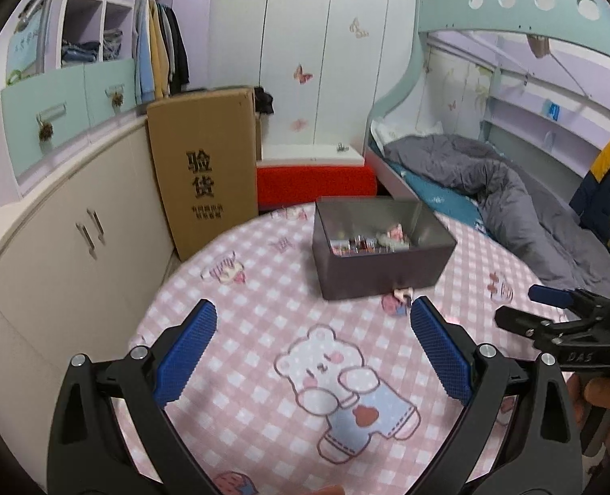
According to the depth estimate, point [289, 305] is 10in from the camera.
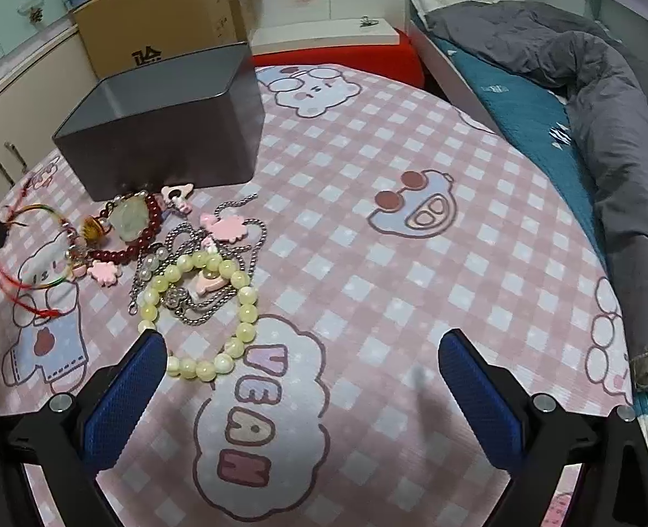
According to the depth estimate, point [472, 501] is 4in from the camera.
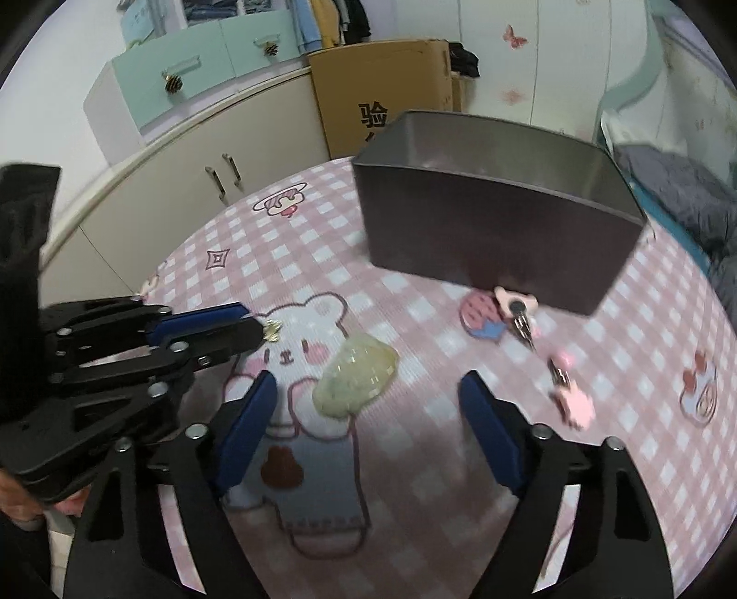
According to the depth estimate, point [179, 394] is 3in from the camera.
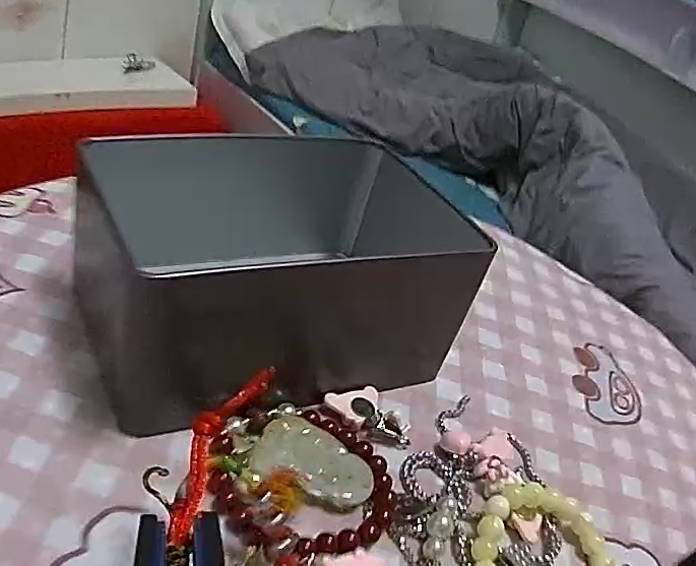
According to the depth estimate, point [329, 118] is 54in from the camera.
